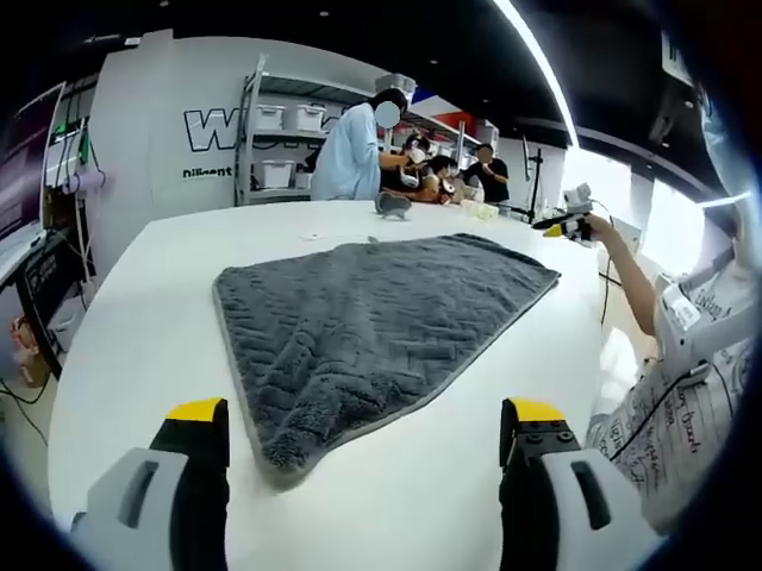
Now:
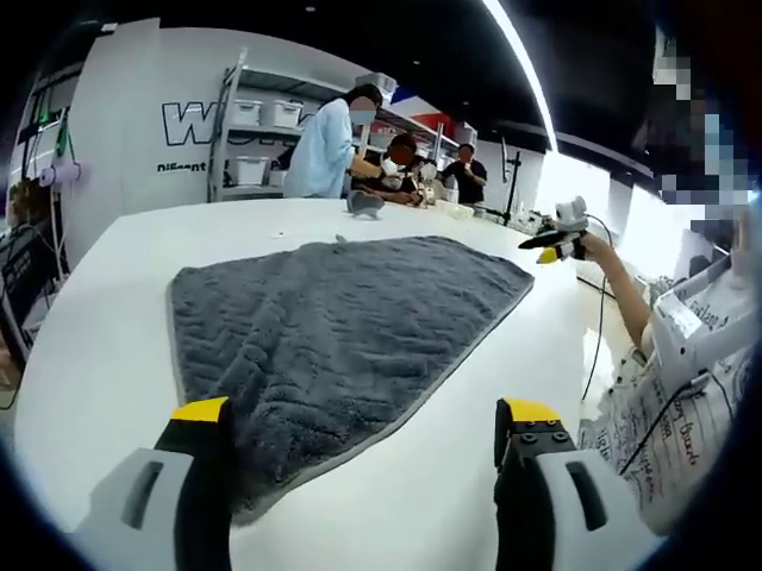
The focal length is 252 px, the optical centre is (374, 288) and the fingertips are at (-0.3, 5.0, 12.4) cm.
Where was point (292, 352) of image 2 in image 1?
[337, 338]
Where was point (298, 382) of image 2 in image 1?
[345, 359]
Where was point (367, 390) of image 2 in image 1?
[403, 369]
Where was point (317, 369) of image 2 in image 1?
[360, 351]
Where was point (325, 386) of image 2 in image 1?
[368, 363]
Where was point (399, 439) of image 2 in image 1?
[429, 412]
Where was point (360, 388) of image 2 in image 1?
[397, 367]
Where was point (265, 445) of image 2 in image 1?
[319, 409]
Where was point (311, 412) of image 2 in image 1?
[357, 381]
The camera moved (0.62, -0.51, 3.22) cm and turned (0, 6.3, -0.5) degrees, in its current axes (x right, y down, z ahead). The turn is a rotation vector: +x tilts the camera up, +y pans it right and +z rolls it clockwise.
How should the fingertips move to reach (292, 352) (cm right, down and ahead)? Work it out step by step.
In image 1: (337, 338)
Lens distortion: too large to triangulate
Estimated depth: about 18.6 cm
Right of the camera: about -6.4 cm
Down from the camera: about 5.1 cm
Offset = (right, down, depth) - fingertips = (-6.4, 5.1, 18.6) - (-0.3, 5.0, 12.4) = (-6.1, 0.1, 6.2) cm
Between the fingers? no
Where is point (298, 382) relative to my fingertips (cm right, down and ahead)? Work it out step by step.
In image 1: (345, 359)
Lens distortion: too large to triangulate
Estimated depth: about 15.5 cm
Right of the camera: about -5.1 cm
Down from the camera: about 6.3 cm
Offset = (right, down, depth) - fingertips = (-5.1, 6.3, 15.5) - (-0.3, 5.0, 12.4) = (-4.8, 1.3, 3.1) cm
Between the fingers? no
